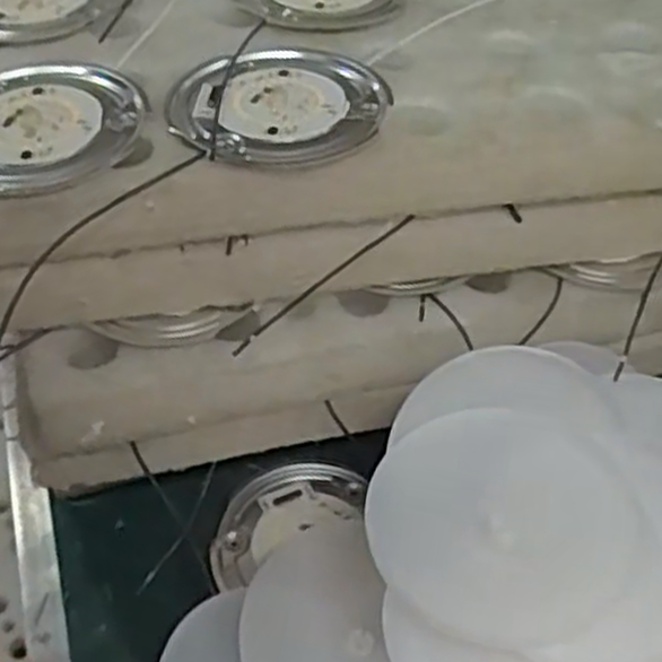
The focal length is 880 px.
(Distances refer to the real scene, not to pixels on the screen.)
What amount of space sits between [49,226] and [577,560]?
0.861 ft

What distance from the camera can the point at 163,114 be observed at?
0.41 metres

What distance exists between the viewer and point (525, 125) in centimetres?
42.4

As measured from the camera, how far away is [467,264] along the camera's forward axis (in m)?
0.45

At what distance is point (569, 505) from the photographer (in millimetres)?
376

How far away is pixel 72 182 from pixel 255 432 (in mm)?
162

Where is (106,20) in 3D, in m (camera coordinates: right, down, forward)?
(-0.128, -0.177, 0.490)

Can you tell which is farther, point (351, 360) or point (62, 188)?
point (351, 360)

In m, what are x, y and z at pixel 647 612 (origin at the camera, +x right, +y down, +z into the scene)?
(0.120, 0.106, 0.345)

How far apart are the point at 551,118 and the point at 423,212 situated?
85 mm

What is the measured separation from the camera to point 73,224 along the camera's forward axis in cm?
38.1

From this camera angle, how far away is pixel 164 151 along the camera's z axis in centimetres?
39.4

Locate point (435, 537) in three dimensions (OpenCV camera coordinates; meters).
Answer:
(0.043, 0.086, 0.374)

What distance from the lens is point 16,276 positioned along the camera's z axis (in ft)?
1.30

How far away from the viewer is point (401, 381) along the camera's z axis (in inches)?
18.14

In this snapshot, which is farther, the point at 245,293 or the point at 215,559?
the point at 215,559

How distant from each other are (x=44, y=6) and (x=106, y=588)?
0.32 m

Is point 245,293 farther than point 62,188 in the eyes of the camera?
Yes

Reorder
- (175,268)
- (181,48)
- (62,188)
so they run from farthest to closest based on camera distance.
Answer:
1. (181,48)
2. (175,268)
3. (62,188)

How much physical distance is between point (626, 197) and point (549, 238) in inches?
1.69

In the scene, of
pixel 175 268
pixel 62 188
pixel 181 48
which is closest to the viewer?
pixel 62 188

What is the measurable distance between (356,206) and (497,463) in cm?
13.1

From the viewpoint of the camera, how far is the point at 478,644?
0.35 metres
